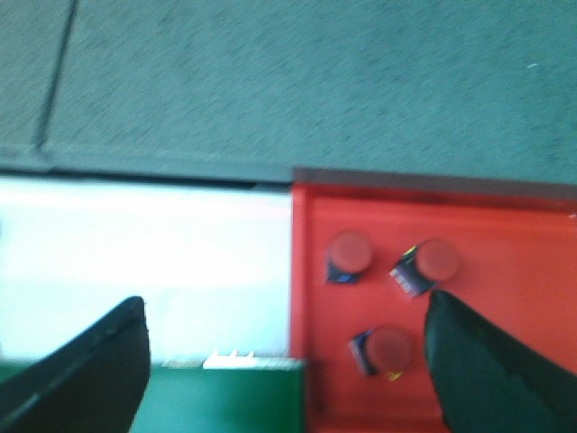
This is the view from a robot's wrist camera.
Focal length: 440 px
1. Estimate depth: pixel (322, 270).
roughly 0.441 m
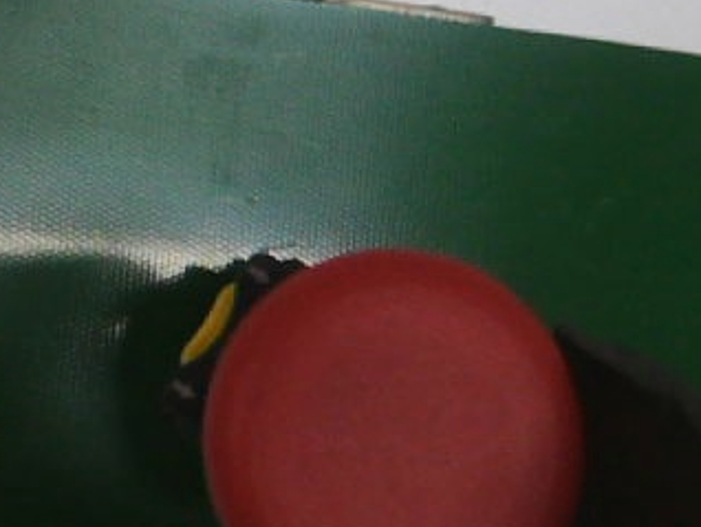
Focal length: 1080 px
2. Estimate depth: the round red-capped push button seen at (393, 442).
roughly 0.112 m
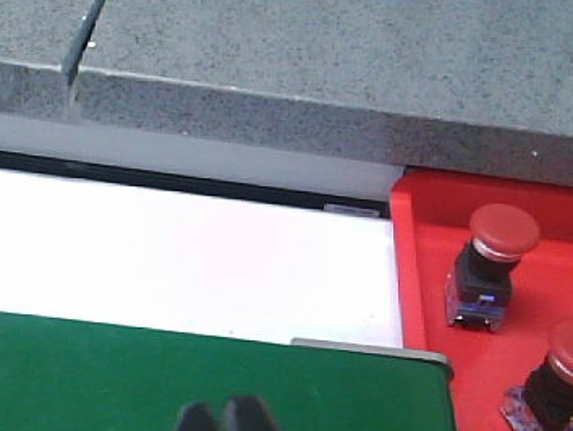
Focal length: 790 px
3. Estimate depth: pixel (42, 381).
roughly 0.347 m
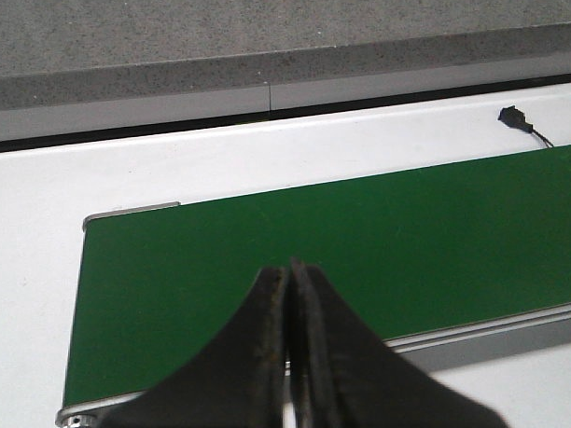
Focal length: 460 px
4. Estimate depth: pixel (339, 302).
roughly 0.096 m
